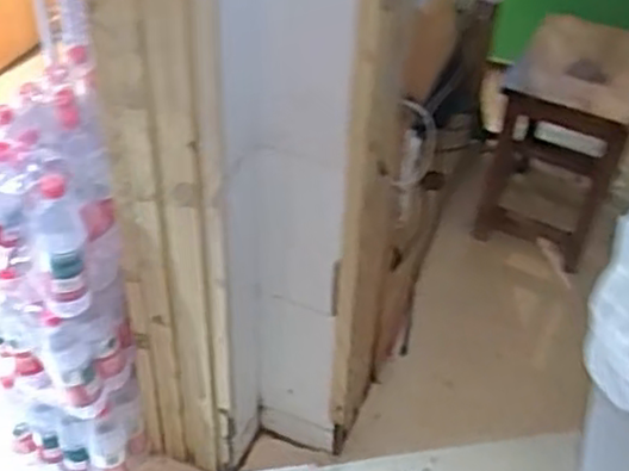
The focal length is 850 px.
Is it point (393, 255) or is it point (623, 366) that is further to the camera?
point (393, 255)

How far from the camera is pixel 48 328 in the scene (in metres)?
1.276

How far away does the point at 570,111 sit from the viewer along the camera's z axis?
5.480ft

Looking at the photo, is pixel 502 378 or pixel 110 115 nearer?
pixel 110 115

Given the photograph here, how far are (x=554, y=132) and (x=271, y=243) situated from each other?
40.85 inches

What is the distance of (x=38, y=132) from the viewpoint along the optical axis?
50.04 inches

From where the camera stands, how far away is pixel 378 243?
1337 mm

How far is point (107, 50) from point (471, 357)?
1079 mm

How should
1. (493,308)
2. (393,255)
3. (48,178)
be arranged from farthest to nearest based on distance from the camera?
(493,308) → (393,255) → (48,178)

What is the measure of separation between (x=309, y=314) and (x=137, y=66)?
0.519m

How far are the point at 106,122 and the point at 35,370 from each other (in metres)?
0.488

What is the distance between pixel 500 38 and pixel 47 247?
156.3 cm

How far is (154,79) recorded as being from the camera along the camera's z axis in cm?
103.7

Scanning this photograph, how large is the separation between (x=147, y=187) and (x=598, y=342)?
2.063ft

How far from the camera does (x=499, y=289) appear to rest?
1.963 metres

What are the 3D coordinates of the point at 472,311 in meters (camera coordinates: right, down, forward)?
(0.365, 0.176, 1.991)

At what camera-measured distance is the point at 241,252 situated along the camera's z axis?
135.1 cm

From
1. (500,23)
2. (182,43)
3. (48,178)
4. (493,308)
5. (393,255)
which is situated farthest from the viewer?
(500,23)

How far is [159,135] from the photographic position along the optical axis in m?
1.081

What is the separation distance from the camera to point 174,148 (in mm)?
1083

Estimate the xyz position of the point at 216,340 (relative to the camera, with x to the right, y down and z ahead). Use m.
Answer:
(-0.151, 0.161, 1.303)

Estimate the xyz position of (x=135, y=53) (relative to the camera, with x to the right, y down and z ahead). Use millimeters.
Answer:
(-220, -224, 1027)

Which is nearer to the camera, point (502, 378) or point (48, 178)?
point (48, 178)
